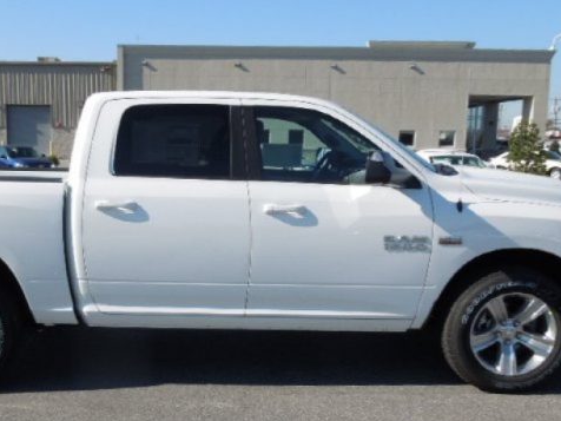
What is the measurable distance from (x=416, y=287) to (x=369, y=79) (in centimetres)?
3650

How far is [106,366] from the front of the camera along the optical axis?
4.68 m

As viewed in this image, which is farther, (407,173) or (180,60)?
(180,60)

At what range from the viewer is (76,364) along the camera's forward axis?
4712 millimetres

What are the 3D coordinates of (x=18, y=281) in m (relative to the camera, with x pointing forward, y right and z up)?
(4.07, -1.74, -0.47)

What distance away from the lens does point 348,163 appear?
4.42 meters

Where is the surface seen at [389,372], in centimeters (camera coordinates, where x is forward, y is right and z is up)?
(484, 81, -121)

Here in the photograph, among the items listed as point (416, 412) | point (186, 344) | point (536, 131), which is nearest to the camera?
point (416, 412)

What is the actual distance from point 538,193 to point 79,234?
120 inches

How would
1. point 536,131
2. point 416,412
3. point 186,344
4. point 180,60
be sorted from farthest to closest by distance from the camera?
point 180,60, point 536,131, point 186,344, point 416,412

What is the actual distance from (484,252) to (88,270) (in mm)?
2586

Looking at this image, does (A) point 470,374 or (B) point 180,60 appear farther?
(B) point 180,60

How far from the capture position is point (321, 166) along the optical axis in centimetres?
438

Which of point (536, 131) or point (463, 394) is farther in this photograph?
point (536, 131)

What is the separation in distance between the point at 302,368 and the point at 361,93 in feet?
118

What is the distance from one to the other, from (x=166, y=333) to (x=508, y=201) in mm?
3031

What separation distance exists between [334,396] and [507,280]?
4.48 ft

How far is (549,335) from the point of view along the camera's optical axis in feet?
14.6

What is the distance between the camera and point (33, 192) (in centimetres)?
402

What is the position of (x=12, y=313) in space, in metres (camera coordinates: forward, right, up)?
(4.11, -1.81, -0.69)

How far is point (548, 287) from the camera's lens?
441 cm

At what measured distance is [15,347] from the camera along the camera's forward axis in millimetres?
4148

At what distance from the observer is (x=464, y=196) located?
4.39m
